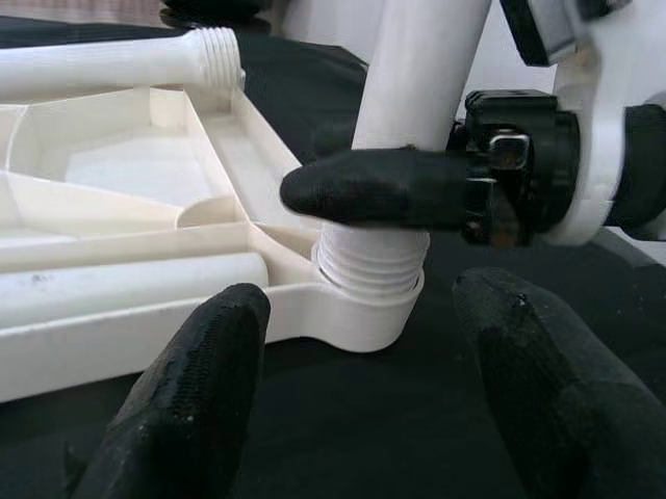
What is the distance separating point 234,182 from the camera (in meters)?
0.320

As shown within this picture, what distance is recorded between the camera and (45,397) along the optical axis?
0.162 m

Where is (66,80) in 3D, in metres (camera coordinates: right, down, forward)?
(-0.209, -0.132, 0.324)

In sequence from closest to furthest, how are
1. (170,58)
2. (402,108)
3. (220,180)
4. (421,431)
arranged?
1. (402,108)
2. (421,431)
3. (220,180)
4. (170,58)

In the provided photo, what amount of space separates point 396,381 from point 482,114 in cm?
11.9

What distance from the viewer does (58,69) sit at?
321 mm

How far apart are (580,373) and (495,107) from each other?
0.107 metres

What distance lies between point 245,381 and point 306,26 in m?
0.947

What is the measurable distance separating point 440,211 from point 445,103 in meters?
0.038

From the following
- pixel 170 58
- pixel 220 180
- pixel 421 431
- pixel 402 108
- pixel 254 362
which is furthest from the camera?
pixel 170 58

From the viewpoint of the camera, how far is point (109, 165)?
0.307 metres

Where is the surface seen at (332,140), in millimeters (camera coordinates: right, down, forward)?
(-2, -54, 206)

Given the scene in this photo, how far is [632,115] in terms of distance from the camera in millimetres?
144

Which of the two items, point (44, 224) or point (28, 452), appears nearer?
point (28, 452)

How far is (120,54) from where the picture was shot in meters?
0.339

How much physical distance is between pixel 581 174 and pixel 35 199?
0.833ft

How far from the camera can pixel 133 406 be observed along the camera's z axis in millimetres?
62

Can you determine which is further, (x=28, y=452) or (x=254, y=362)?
(x=28, y=452)

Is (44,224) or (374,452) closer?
(374,452)

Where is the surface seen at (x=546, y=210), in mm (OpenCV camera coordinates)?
(72, -14, 143)

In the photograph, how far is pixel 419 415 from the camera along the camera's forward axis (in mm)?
181

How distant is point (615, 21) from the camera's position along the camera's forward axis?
0.121 metres

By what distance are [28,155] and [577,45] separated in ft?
1.040
